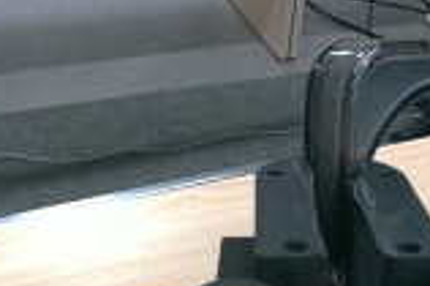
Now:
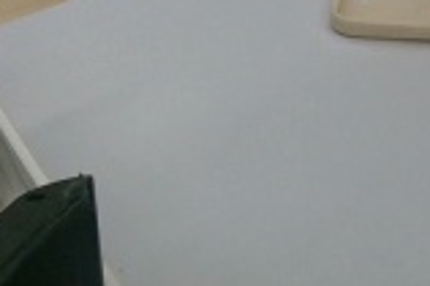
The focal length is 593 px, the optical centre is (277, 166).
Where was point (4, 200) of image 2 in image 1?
out of view
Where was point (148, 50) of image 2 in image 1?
out of view
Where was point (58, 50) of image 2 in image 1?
out of view
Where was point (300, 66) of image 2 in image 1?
out of view
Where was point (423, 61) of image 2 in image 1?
out of view
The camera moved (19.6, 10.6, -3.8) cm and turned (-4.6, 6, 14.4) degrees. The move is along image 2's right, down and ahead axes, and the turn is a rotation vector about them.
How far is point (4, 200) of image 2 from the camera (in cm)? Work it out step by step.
In image 1: out of view, so can't triangulate
Estimated depth ≈ 25.6 cm
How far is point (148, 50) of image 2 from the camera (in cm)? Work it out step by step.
In image 1: out of view, so can't triangulate
Estimated depth ≈ 35.8 cm
